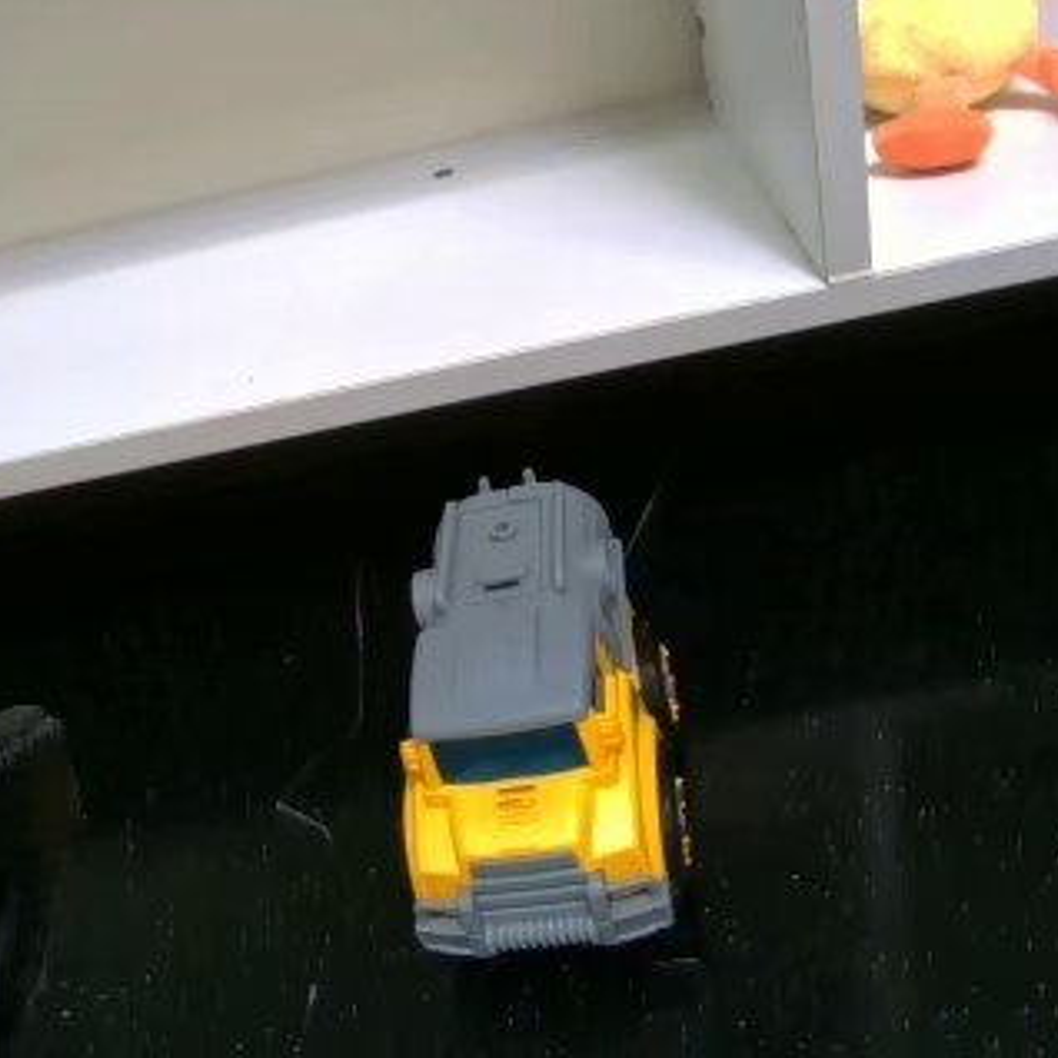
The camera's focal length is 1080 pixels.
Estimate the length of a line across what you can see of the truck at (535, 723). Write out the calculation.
True size ≈ 10.9 cm
Opposite edges: (513, 488), (557, 945)
Size in pixels = √((557 - 513)² + (945 - 488)²) = 459 px
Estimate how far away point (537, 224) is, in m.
0.364
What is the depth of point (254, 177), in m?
0.464
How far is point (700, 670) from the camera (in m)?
0.307
